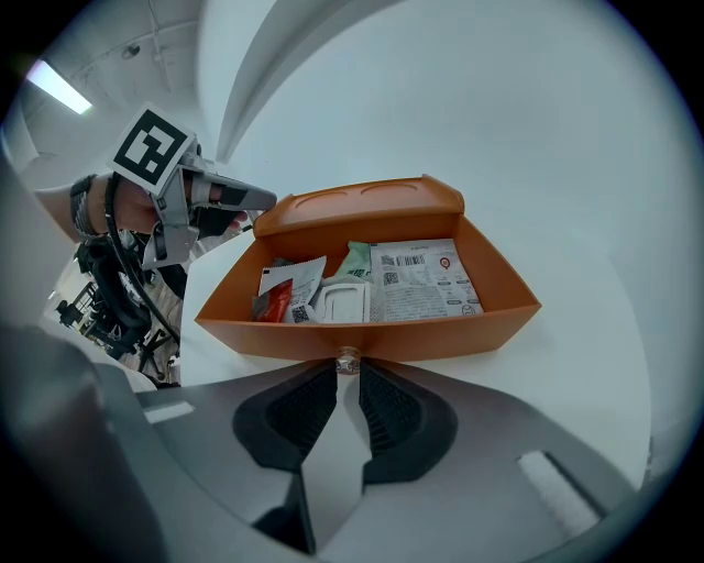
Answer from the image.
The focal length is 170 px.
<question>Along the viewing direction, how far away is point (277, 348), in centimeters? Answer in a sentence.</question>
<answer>Relative to the camera, point (277, 348) sits at a depth of 12.2cm.</answer>
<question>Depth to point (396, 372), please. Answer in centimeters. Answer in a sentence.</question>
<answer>The camera is separated from point (396, 372) by 8.2cm.</answer>
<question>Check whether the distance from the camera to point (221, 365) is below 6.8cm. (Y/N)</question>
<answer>N</answer>
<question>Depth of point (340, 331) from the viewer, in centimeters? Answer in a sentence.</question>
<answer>From the lens, point (340, 331) is about 10.1cm away.</answer>
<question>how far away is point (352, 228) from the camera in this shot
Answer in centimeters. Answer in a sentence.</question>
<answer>Point (352, 228) has a depth from the camera of 17.4cm.</answer>
